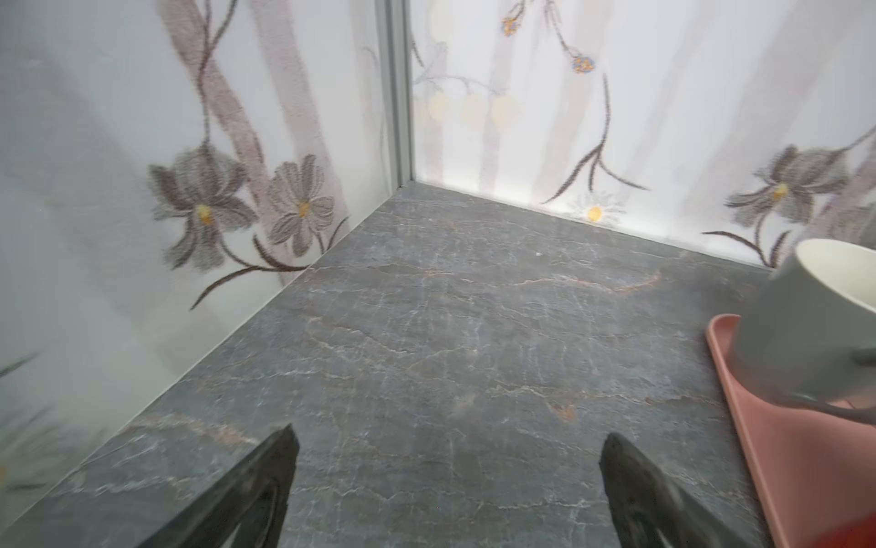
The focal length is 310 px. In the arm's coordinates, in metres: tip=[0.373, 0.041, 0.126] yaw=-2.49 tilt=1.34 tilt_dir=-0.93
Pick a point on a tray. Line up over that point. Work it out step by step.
Tray: pixel (810, 453)
Going straight down, the gripper lands at: (436, 545)
Gap right in the picture ≈ 0.255 m
Gap up in the picture ≈ 0.042 m
Picture right, in the arm's axes = (cos(yaw), sin(yaw)) = (cos(-2.49), sin(-2.49)) = (-0.795, -0.606)
Picture up, in the arm's axes = (-sin(yaw), cos(yaw)) = (0.606, -0.795)
Move = gap right · picture right + gap up · picture up = 0.255 · (-0.795, -0.606) + 0.042 · (0.606, -0.795) = (-0.177, -0.188) m
New position = tip + move = (0.373, 0.041) + (-0.177, -0.188) = (0.196, -0.147) m
Distance to move = √((-0.177)² + (-0.188)²) = 0.258 m
Already lined up (within 0.02 m)? 0.258 ≥ 0.02, so no
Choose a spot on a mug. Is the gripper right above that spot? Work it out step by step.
Mug: pixel (804, 339)
Going straight down, the gripper lands at: (436, 545)
Gap right in the picture ≈ 0.230 m
Gap up in the picture ≈ 0.080 m
Picture right, in the arm's axes = (cos(yaw), sin(yaw)) = (cos(-2.49), sin(-2.49)) = (-0.795, -0.606)
Picture up, in the arm's axes = (-sin(yaw), cos(yaw)) = (0.606, -0.795)
Move = gap right · picture right + gap up · picture up = 0.230 · (-0.795, -0.606) + 0.080 · (0.606, -0.795) = (-0.134, -0.203) m
New position = tip + move = (0.373, 0.041) + (-0.134, -0.203) = (0.239, -0.162) m
Distance to move = √((-0.134)² + (-0.203)²) = 0.243 m
Lined up (within 0.02 m)? 0.243 ≥ 0.02, so no
